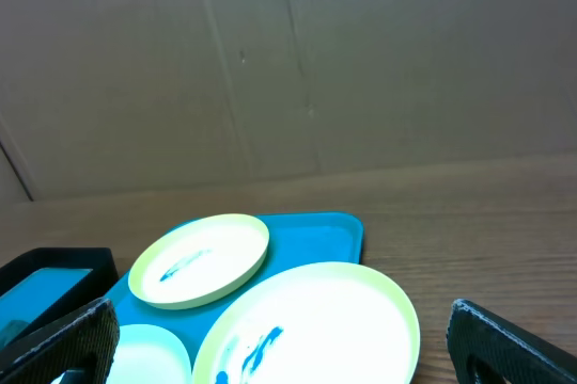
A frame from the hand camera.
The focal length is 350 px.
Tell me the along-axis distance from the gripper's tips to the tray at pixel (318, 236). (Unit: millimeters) Around 318 millimeters forward.
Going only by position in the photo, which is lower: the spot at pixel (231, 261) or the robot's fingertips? In the photo, the robot's fingertips appear lower than the spot at pixel (231, 261).
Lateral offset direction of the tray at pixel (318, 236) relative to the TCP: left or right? Pretty sure it's right.
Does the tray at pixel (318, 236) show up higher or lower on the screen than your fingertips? In the picture, the tray at pixel (318, 236) appears higher than the fingertips.
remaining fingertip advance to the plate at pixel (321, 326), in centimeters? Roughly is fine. Roughly 16 centimeters.
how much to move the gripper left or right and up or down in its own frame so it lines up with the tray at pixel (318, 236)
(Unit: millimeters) It's 47 millimeters right and 172 millimeters down.
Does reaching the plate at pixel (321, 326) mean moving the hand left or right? The answer is right.
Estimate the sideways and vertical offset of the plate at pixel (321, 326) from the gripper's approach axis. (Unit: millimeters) It's 34 millimeters right and 165 millimeters down.
